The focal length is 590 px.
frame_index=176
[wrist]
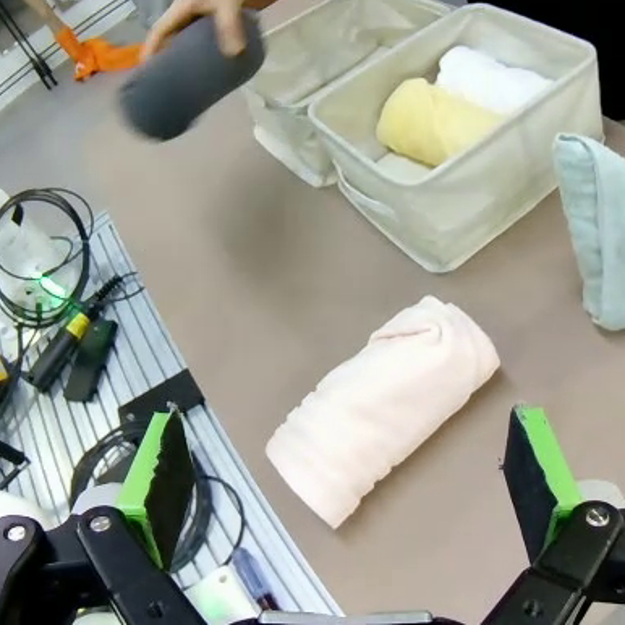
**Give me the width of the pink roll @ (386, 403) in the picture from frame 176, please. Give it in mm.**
99 mm.

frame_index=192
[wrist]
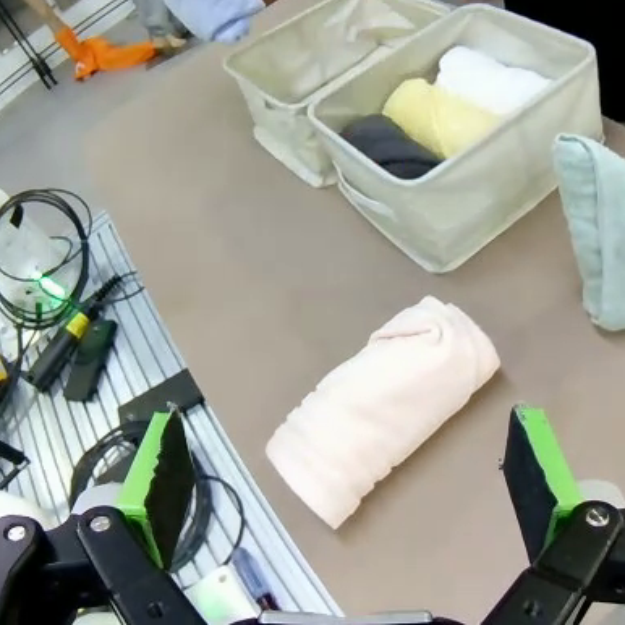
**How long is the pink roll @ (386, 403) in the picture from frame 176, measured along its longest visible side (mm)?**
216 mm.

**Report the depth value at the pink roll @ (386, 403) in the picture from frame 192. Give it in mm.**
472 mm.

